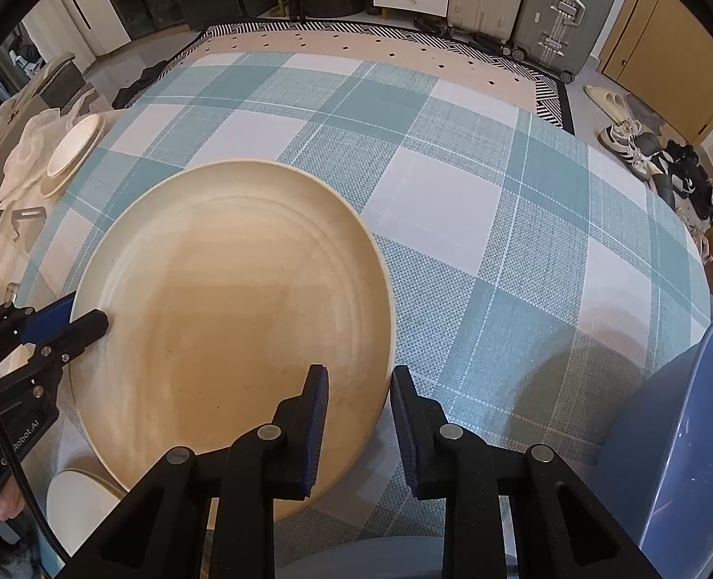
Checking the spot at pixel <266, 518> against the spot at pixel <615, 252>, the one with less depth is the spot at pixel <266, 518>.
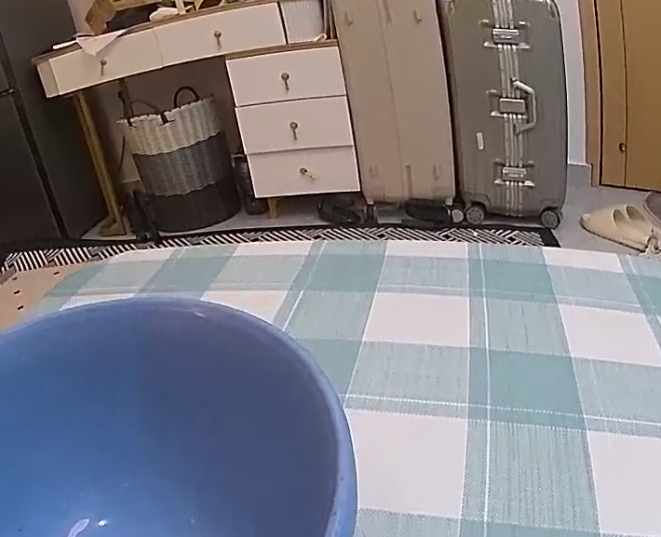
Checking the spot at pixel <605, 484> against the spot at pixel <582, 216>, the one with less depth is the spot at pixel <605, 484>.
